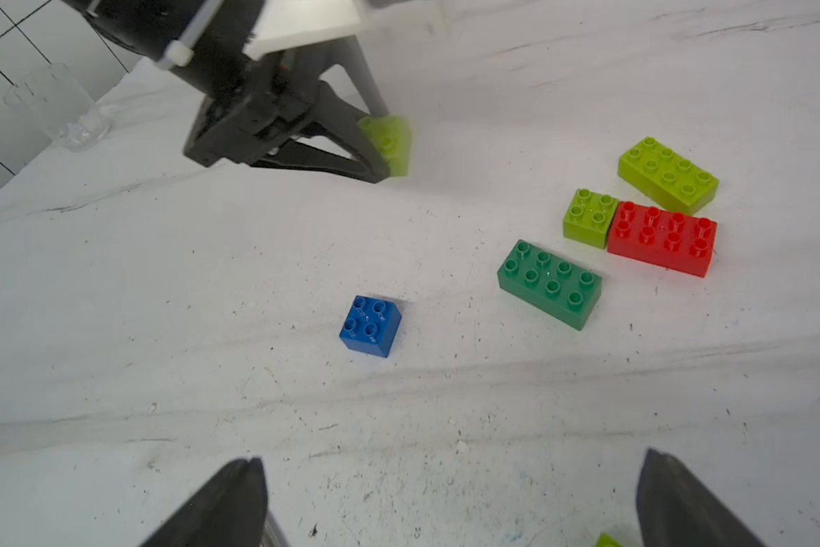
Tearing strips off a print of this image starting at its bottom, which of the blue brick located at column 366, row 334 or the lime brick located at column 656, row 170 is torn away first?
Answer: The blue brick
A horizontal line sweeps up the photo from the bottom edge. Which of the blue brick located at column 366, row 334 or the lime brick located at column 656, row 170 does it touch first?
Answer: The blue brick
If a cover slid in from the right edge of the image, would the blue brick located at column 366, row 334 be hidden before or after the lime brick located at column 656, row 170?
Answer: After
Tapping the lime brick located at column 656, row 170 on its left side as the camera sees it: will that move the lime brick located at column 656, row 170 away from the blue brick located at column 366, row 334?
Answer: Yes
